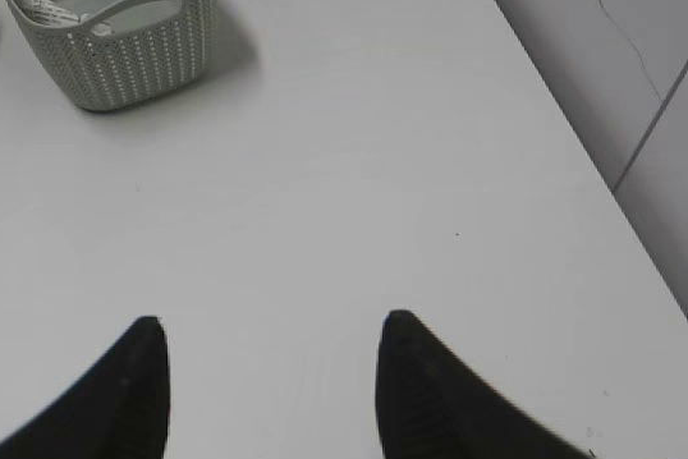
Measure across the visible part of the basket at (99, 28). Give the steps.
Physical span ≈ 13.8 cm
Endpoints: (21, 28), (215, 28)
Apparent span = 215 − 21 = 194 px
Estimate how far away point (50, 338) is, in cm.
37.9
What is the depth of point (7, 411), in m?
0.35
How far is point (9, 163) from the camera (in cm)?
47.1
